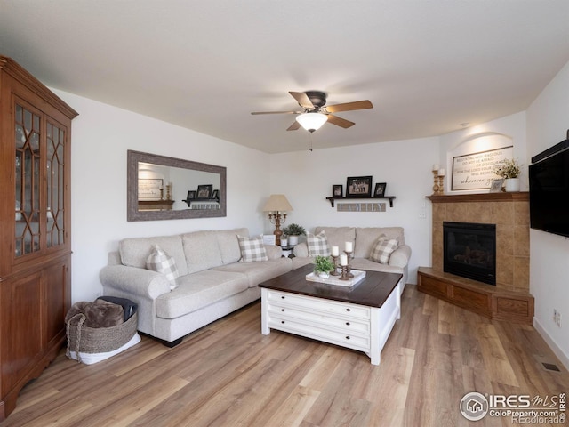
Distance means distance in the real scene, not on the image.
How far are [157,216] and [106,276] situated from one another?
96 centimetres

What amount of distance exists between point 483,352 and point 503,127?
271 centimetres

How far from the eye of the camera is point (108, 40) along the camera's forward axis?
1.90 metres

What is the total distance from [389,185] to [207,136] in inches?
121

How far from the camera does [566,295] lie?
91.0 inches

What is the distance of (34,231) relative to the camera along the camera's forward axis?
213 centimetres

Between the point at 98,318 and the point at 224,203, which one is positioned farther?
the point at 224,203

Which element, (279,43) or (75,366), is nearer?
(279,43)

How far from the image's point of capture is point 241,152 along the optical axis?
16.9 feet

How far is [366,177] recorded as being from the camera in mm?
5082

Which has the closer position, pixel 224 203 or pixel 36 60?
pixel 36 60

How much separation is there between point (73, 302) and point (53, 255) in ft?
2.28

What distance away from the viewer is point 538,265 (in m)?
3.00

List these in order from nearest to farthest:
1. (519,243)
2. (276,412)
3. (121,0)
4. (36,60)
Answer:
(121,0) < (276,412) < (36,60) < (519,243)

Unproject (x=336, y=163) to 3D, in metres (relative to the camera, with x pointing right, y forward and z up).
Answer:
(0.96, 5.36, 0.93)

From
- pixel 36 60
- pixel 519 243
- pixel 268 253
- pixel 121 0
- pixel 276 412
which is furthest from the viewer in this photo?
pixel 268 253

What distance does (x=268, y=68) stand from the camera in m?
2.28

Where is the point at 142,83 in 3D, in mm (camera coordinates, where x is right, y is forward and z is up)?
(-1245, 2553, 1143)

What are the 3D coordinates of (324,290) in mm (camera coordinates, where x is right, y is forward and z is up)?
(375, 2695, -713)

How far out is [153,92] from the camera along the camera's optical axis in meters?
2.75

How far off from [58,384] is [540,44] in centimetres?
413

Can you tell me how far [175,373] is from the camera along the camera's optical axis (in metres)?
2.26

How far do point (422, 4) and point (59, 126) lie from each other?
9.50 ft
